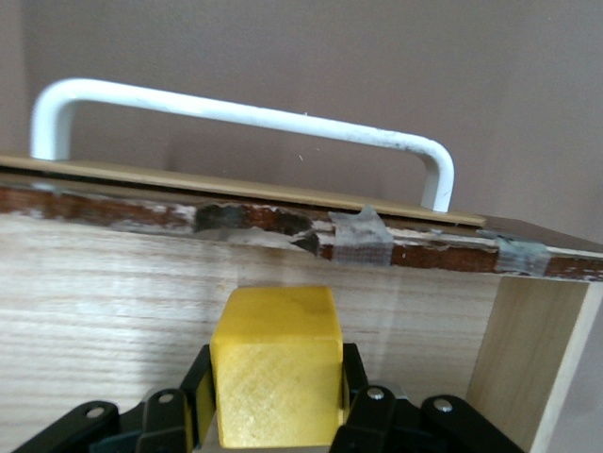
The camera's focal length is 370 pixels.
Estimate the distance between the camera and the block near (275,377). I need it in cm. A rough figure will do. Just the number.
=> 13
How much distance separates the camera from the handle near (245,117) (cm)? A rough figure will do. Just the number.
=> 14
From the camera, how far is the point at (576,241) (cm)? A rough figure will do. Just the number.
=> 16
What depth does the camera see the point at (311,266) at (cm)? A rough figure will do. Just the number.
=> 19
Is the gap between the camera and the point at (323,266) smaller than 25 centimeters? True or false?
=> true
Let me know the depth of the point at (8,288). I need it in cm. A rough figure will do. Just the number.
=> 17
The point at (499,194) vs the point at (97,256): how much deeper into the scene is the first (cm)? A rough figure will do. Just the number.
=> 15
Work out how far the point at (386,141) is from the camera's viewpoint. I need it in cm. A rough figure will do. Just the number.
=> 15
